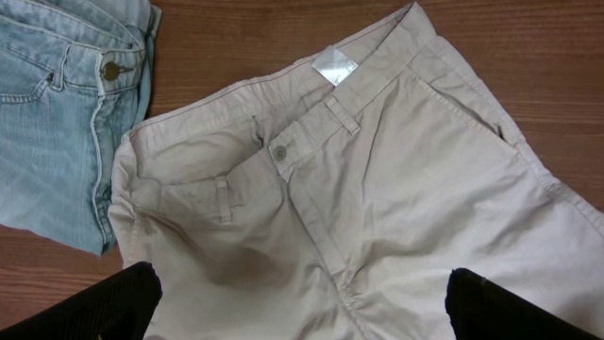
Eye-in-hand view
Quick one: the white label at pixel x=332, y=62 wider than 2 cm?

Yes.

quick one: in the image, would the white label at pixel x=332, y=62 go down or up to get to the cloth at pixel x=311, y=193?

Down.

